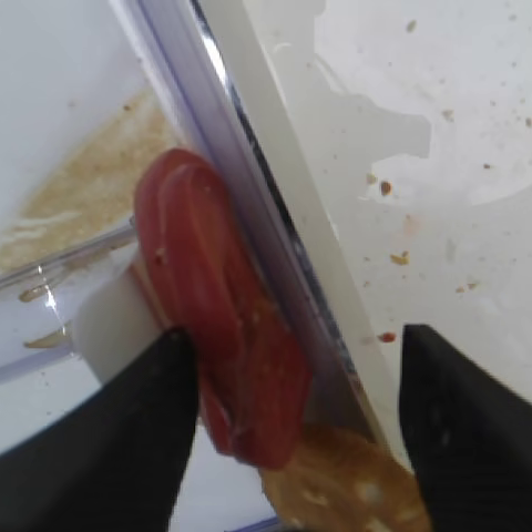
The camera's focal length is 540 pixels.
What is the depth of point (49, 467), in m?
0.07
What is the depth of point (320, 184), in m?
0.17
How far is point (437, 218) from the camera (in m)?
0.17
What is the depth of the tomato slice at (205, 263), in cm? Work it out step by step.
Physical size ≈ 8.3 cm
Edge pixels: (163, 154), (283, 465)
Apparent size = √((283 − 163)² + (465 − 154)²) = 333 px
Depth = focal length × physical size / apparent size = 540 × 8.3 / 333 = 13.5 cm
